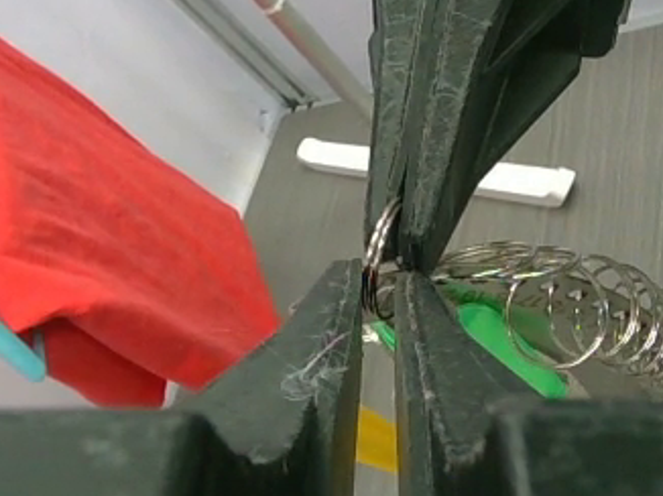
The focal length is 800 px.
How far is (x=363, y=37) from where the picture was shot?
951 mm

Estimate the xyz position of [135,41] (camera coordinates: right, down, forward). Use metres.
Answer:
(-0.224, -0.237, 0.910)

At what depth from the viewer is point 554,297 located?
164mm

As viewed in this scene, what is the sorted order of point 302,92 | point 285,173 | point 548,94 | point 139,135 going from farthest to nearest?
point 302,92 → point 285,173 → point 139,135 → point 548,94

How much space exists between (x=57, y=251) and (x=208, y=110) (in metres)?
0.554

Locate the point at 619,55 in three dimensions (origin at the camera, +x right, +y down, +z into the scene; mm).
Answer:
(277, -185, 736)

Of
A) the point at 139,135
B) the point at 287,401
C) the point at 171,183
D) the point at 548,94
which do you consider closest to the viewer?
the point at 287,401

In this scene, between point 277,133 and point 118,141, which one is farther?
point 277,133

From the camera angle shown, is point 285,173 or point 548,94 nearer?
point 548,94

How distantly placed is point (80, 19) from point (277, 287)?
14.12 inches

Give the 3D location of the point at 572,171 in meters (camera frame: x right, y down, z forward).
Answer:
(0.211, -0.067, 0.679)

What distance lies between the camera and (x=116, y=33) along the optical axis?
0.892 meters

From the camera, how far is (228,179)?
1.006 m

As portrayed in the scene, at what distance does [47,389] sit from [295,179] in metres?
0.353

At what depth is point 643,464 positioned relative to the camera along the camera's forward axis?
0.033 m

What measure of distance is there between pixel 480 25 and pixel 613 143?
1.965ft

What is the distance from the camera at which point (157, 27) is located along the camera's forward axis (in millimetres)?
934

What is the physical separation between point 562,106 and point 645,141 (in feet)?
0.338

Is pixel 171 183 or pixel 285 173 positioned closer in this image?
pixel 171 183

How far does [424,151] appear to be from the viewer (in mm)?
142

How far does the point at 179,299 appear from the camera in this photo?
1.755 ft

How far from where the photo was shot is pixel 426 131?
142mm

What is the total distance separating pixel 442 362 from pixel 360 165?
2.539 feet
